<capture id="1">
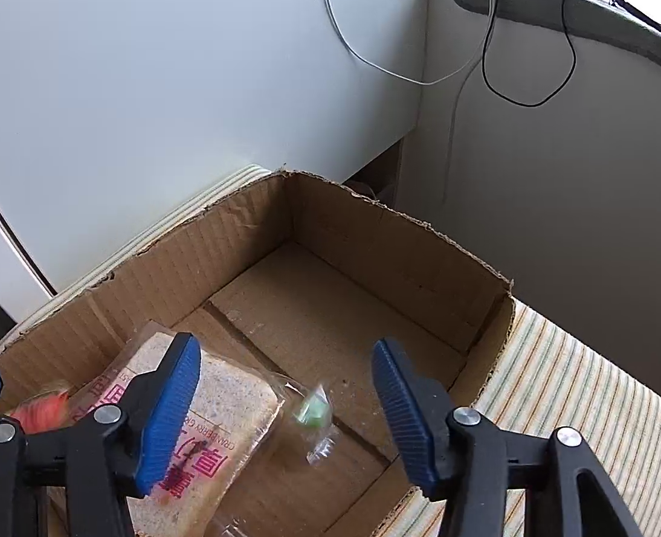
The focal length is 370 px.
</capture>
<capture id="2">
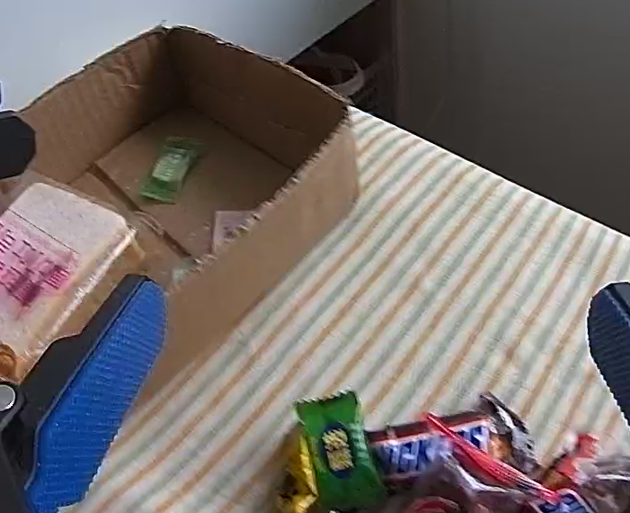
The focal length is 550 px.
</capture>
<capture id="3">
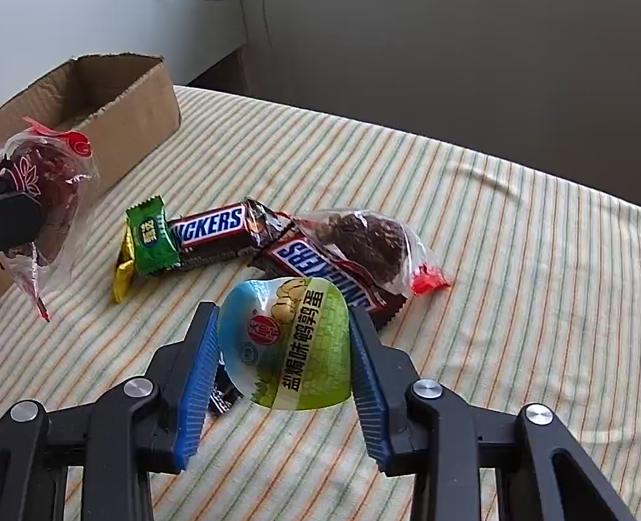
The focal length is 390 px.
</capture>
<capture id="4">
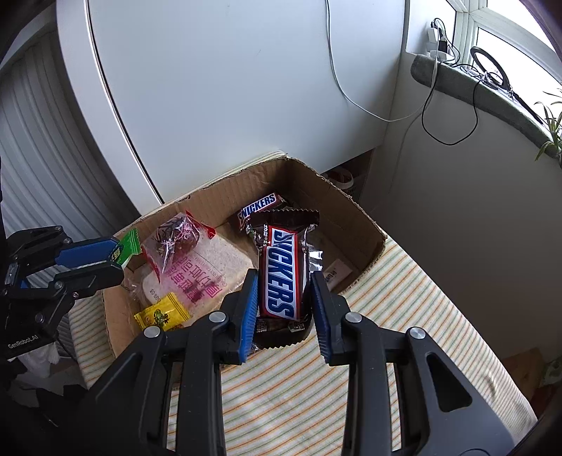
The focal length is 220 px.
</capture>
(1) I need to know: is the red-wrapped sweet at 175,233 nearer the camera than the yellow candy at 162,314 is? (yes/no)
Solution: no
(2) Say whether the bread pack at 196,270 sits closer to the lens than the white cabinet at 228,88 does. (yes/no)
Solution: yes
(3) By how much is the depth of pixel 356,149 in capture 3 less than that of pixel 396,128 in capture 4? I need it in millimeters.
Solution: 245 millimeters
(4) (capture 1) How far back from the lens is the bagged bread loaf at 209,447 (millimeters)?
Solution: ~140 millimeters
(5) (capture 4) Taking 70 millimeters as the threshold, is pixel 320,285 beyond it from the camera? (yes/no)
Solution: yes
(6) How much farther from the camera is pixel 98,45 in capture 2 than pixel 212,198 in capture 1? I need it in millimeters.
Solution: 95 millimeters
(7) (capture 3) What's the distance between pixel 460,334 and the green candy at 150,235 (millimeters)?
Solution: ~177 millimeters
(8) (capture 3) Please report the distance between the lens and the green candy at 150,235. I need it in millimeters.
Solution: ~205 millimeters
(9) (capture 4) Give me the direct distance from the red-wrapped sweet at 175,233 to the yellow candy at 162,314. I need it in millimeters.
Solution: ~73 millimeters
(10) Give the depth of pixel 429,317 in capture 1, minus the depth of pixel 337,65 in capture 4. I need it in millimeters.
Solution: -103 millimeters
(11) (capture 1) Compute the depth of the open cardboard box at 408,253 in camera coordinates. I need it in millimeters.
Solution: ~209 millimeters
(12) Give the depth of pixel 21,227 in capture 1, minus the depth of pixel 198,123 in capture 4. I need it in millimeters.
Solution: -75 millimeters
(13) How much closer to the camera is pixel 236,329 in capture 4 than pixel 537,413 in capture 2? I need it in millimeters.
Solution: 147 millimeters
